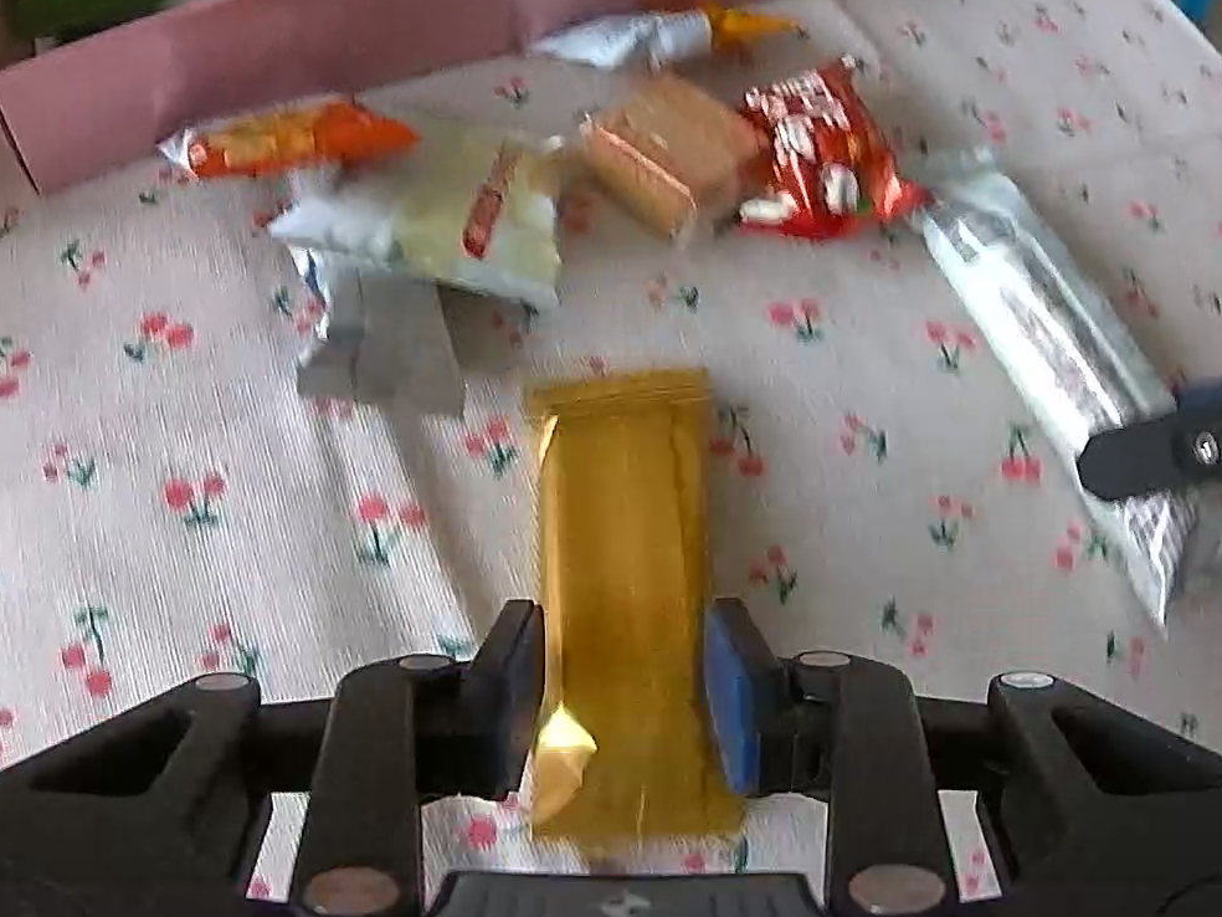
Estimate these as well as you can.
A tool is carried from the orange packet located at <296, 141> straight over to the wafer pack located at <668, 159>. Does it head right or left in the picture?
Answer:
right
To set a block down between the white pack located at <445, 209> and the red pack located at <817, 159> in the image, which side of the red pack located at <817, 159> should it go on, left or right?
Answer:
left
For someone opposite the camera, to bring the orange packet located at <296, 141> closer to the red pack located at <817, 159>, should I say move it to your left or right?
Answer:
left
